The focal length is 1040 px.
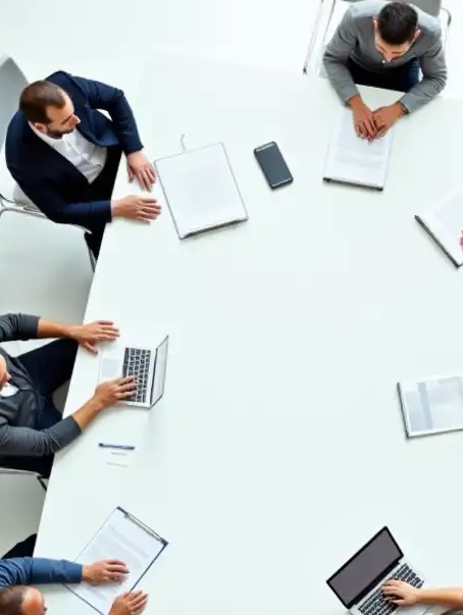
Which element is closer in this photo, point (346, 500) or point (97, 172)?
point (346, 500)

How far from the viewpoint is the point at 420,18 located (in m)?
3.55

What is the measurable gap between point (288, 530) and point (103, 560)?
537 mm

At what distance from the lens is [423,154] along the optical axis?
135 inches

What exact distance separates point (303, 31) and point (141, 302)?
1.74 metres

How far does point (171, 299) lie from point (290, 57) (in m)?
1.59

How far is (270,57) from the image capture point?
441 centimetres

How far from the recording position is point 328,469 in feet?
9.95

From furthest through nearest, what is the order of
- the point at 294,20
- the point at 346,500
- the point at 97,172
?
the point at 294,20 > the point at 97,172 > the point at 346,500

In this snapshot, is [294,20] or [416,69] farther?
[294,20]

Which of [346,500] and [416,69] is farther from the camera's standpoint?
[416,69]

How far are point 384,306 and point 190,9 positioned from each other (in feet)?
6.19

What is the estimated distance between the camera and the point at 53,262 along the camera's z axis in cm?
406

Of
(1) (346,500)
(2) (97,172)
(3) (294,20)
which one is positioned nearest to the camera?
(1) (346,500)

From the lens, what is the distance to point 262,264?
3.28 metres

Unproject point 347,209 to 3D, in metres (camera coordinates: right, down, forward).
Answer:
(0.37, -0.31, 3.35)

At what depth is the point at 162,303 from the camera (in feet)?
10.7

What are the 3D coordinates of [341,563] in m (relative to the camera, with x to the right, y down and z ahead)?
(0.31, 0.73, 2.93)

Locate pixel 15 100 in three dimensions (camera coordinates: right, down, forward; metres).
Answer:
(-0.75, -0.71, 3.76)

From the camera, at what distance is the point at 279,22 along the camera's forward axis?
14.7ft

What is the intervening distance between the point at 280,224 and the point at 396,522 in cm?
100

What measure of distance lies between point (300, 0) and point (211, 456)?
227 centimetres

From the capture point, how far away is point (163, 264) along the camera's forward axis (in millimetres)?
3301
